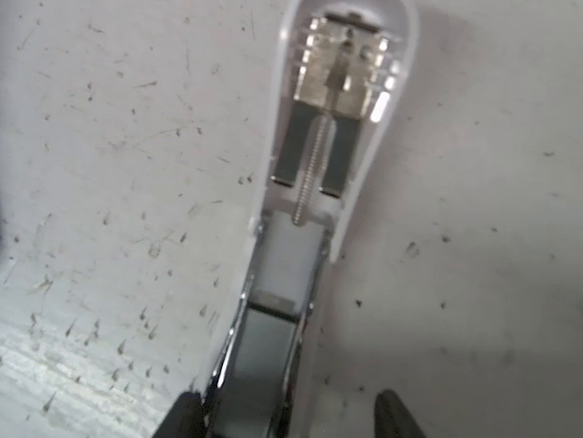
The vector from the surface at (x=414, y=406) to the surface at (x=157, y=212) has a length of 85 millimetres.
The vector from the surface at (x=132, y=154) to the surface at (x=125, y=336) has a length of 47 millimetres.
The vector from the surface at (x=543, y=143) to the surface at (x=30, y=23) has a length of 157 millimetres.
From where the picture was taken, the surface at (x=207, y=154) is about 119 millimetres away.
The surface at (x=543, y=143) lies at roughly 117 millimetres from the camera.
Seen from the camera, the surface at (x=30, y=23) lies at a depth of 123 millimetres.
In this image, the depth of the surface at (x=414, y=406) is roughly 113 millimetres.
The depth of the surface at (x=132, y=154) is 120 millimetres.
